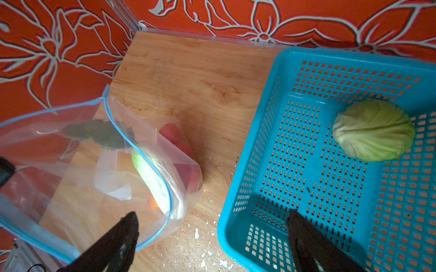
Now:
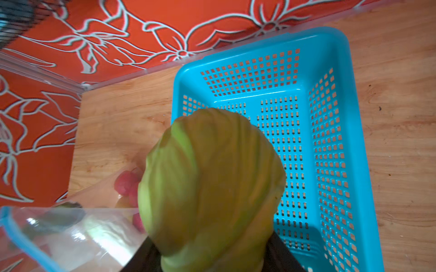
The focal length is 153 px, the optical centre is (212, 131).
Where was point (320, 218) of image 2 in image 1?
[371, 237]
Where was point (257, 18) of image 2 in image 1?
[362, 36]
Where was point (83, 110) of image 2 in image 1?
[133, 47]
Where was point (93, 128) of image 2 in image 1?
[140, 70]
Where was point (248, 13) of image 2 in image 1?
[358, 27]
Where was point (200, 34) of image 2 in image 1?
[296, 26]
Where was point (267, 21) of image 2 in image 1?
[368, 42]
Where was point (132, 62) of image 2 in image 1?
[208, 23]
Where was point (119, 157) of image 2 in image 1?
[163, 108]
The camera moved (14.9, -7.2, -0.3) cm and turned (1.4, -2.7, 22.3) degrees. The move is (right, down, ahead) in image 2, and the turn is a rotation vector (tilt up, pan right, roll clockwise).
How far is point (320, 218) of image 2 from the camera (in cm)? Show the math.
In image 1: (371, 237)
Lens distortion: small, but non-square pixels can throw off triangulation
Estimated depth ≈ 24.2 cm
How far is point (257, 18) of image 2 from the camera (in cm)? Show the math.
In image 1: (362, 36)
Lens distortion: small, but non-square pixels can throw off triangulation
Estimated depth ≈ 32.7 cm
